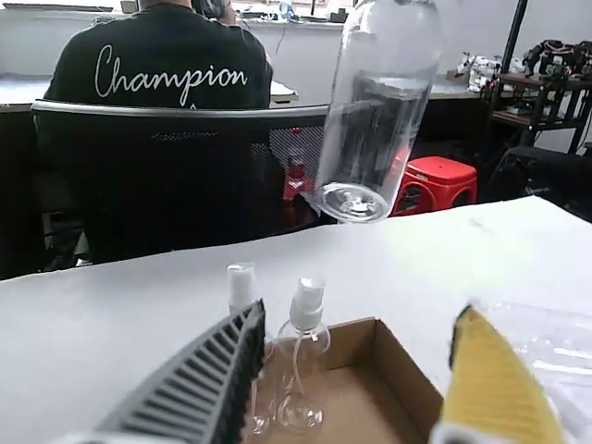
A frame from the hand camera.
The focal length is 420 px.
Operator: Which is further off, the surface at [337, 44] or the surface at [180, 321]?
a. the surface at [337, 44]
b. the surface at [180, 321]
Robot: a.
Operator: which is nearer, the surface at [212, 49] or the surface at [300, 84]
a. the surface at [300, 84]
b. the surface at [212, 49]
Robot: b.
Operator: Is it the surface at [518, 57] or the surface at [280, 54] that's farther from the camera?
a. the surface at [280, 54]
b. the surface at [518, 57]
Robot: b.
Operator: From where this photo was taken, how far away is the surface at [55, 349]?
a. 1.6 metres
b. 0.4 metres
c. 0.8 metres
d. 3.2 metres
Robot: b.
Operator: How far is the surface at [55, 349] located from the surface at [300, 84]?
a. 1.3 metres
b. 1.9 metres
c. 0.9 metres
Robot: b.
